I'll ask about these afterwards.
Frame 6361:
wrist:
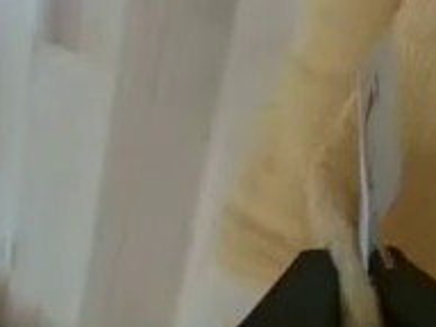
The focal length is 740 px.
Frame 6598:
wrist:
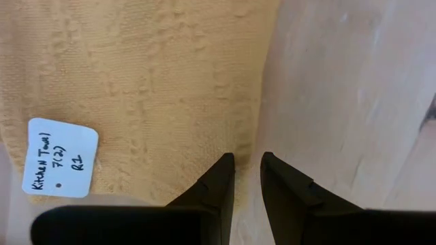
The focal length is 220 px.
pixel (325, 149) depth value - 14.4 cm.
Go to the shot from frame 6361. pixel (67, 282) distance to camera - 29.9 cm.
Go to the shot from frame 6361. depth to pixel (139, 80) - 25.6 cm.
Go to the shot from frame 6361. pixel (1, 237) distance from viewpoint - 31.9 cm.
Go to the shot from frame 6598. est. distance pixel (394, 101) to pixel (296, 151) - 6.7 cm.
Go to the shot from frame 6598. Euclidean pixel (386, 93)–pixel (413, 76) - 1.8 cm.
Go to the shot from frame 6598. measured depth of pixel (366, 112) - 13.8 cm.
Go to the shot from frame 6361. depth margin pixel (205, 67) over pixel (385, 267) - 14.2 cm.
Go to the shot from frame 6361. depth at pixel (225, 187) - 24.2 cm.
